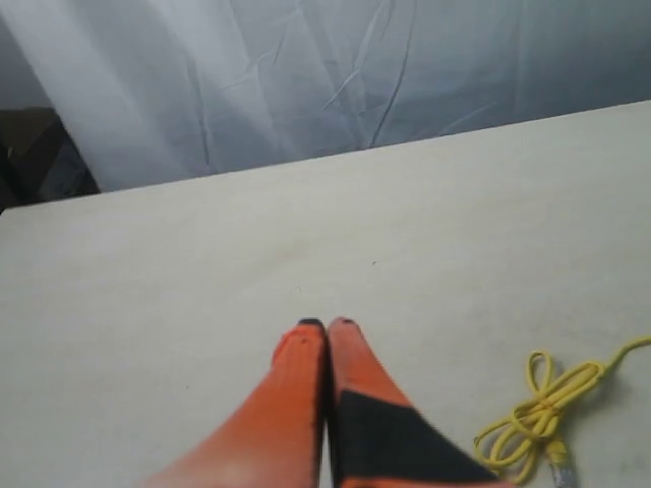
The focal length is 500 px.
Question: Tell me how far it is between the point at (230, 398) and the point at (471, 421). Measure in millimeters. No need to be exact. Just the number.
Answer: 199

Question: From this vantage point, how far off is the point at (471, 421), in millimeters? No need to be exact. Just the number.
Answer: 392

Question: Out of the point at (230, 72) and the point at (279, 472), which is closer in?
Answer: point at (279, 472)

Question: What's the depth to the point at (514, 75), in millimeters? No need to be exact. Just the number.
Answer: 795

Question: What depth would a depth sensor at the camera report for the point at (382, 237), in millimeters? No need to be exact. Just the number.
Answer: 570

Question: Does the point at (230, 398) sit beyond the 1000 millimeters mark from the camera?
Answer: No

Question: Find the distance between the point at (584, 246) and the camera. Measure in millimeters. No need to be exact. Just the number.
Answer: 522

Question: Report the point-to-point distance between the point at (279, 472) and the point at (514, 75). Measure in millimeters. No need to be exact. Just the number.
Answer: 836

